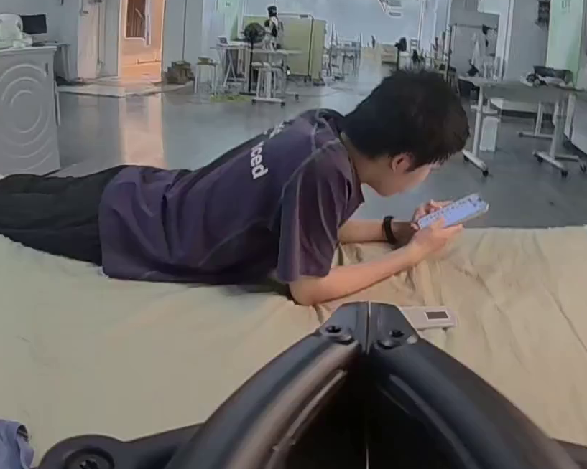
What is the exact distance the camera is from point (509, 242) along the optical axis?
35.26 inches

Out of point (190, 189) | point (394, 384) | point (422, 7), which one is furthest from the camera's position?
point (422, 7)

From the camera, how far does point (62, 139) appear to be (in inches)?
134.32

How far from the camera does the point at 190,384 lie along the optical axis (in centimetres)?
54.5

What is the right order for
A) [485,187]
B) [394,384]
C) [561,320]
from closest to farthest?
1. [394,384]
2. [561,320]
3. [485,187]

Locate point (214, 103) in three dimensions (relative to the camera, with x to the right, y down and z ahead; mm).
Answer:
(-1085, -1669, 5166)

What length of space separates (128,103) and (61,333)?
205.75 inches

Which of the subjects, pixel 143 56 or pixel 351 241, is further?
pixel 143 56

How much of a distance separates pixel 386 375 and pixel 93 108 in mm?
5575

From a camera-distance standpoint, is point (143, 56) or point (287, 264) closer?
point (287, 264)

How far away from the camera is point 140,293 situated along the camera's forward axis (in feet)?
2.386

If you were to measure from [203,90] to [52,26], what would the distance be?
3.254m

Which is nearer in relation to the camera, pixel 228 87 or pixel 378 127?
pixel 378 127

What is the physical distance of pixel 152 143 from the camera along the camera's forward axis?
3485 mm

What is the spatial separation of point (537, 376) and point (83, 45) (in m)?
7.828

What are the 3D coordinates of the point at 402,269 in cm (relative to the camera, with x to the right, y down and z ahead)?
(21.1, 7.4, 78.9)

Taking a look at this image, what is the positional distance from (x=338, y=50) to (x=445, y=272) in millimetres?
6207

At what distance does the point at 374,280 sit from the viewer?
76.6cm

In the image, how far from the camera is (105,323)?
0.642 m

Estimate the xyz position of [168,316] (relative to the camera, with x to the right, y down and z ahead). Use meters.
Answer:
(-0.211, 0.143, 0.677)

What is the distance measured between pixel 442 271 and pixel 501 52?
5510mm

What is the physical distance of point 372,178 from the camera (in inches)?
29.13

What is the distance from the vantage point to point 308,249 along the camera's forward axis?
69.0 cm
